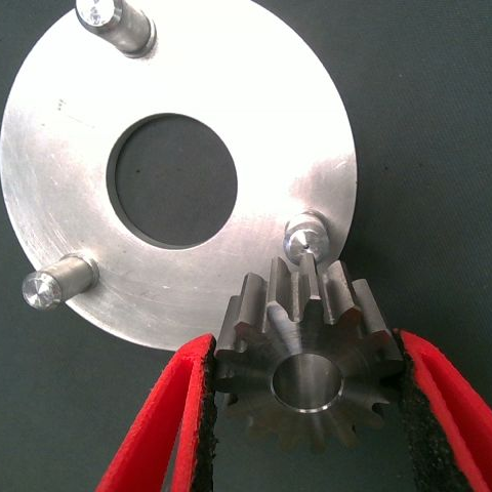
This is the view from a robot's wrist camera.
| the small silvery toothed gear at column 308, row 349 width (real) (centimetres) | 3.7 |
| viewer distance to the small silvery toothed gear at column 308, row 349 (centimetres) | 8.3 |
